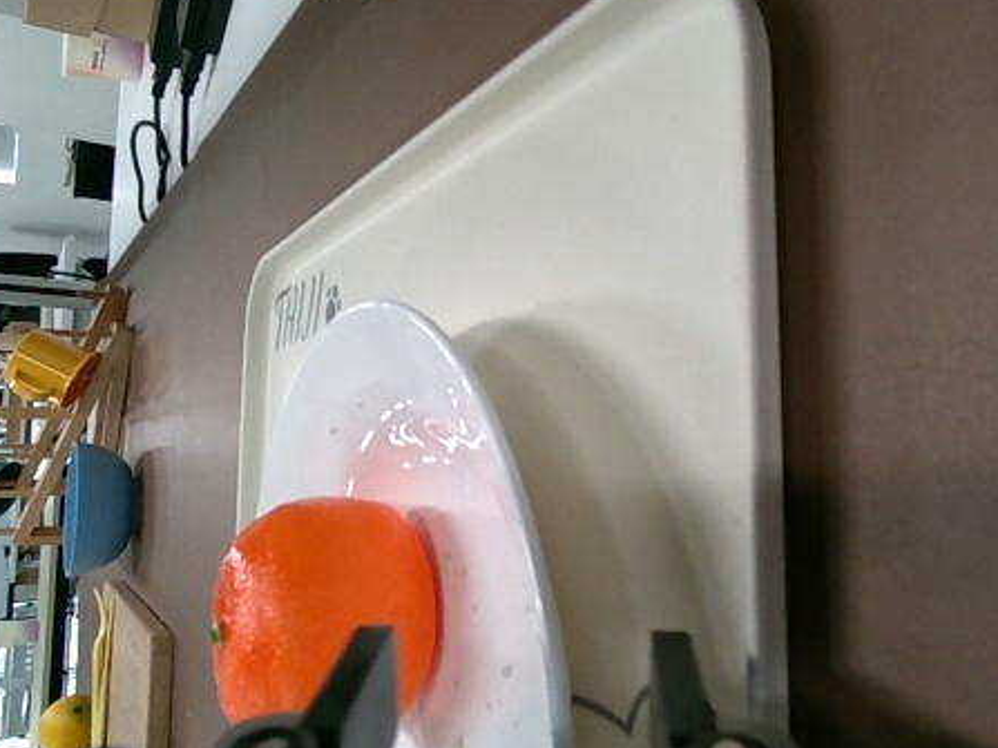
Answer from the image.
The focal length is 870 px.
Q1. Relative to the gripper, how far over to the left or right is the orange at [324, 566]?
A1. 6.0cm left

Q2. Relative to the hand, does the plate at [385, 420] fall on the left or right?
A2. left

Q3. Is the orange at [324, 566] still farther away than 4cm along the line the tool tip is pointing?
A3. yes

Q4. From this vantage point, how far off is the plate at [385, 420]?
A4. 27.3cm

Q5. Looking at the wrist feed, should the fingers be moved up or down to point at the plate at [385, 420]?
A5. up

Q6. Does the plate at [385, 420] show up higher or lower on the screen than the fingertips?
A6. higher

